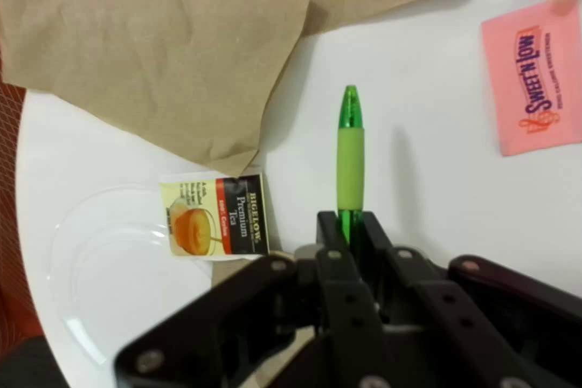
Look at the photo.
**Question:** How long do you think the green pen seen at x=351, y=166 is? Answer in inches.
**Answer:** 2.4 in

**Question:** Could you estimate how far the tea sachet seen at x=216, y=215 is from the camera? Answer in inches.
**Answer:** 9.0 in

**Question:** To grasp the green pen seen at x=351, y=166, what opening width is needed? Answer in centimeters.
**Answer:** 1.1 cm

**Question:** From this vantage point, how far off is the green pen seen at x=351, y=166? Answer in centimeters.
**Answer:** 15.7 cm

